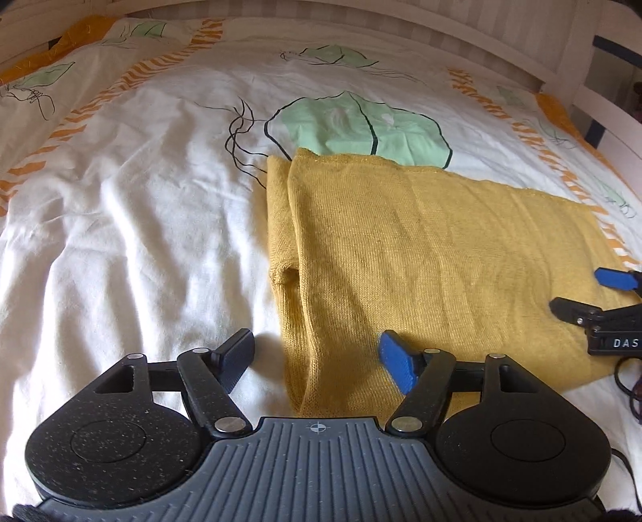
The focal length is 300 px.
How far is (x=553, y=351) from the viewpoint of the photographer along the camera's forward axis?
0.505 ft

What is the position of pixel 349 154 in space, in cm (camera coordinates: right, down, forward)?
(3.3, -11.6, 29.0)

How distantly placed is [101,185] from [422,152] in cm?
34.5

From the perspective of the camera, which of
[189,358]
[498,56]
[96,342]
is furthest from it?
[498,56]

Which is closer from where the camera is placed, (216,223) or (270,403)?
(270,403)

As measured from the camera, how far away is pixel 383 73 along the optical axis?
603 millimetres

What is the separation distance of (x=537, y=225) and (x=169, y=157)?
366 mm

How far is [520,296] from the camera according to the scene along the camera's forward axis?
0.18 meters

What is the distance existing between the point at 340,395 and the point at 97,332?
5.13 inches

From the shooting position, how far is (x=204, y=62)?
52.7 cm

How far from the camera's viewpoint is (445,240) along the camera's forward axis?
20.6 cm

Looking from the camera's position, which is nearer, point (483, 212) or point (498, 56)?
point (483, 212)

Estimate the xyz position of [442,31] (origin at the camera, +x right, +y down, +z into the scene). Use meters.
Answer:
(0.467, -0.876, 0.775)

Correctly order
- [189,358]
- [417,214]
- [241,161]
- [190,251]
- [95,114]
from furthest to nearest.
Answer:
[95,114] > [241,161] > [417,214] > [190,251] > [189,358]

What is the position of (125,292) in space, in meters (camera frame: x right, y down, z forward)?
(-0.111, 0.014, 0.146)

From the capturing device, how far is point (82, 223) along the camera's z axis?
0.18 m

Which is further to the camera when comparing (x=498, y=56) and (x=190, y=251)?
(x=498, y=56)

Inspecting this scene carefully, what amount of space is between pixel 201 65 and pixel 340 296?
614mm

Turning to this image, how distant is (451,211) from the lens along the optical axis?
9.06 inches

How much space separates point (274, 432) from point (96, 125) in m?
0.42

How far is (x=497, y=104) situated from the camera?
67.4cm

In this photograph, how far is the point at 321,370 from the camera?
0.13m

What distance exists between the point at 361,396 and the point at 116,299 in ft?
0.46
